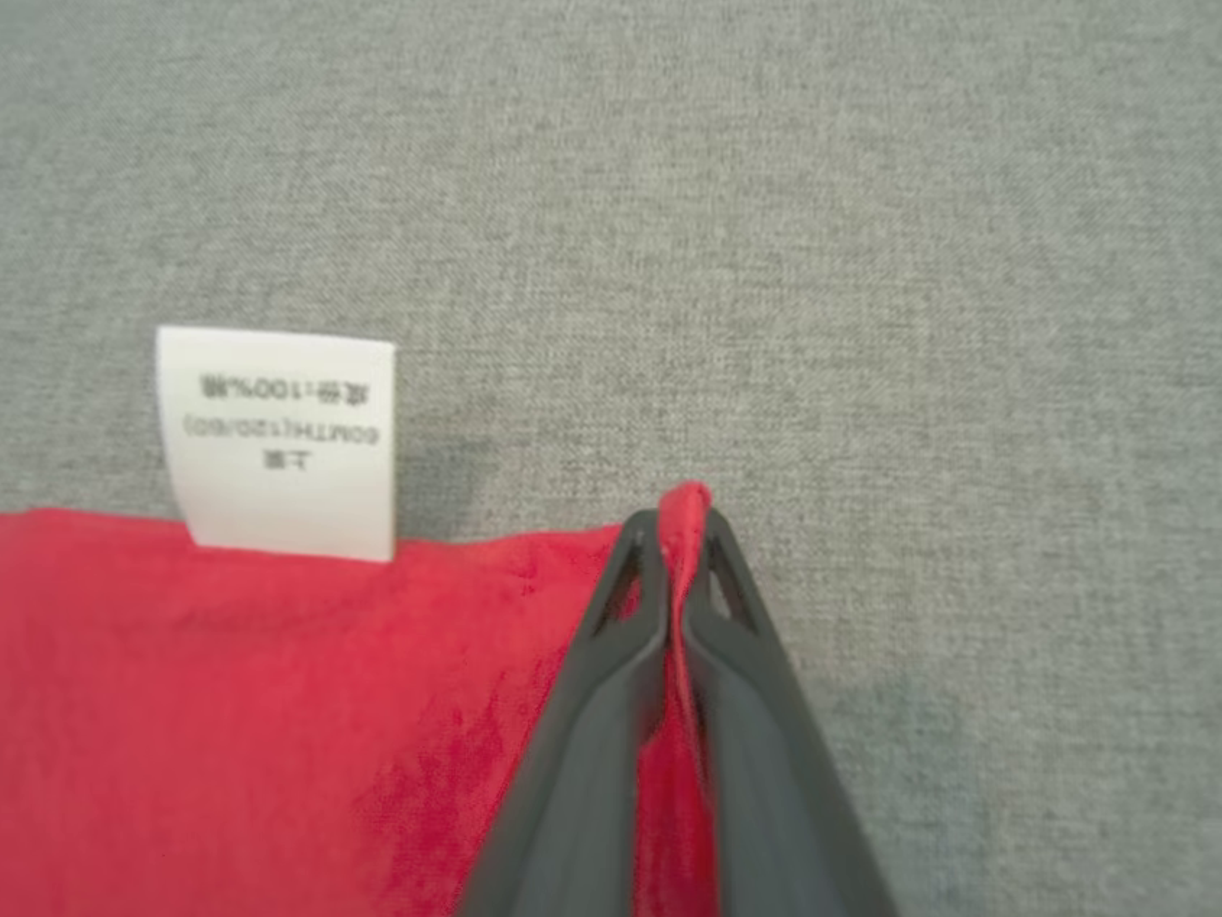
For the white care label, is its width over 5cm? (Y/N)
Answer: N
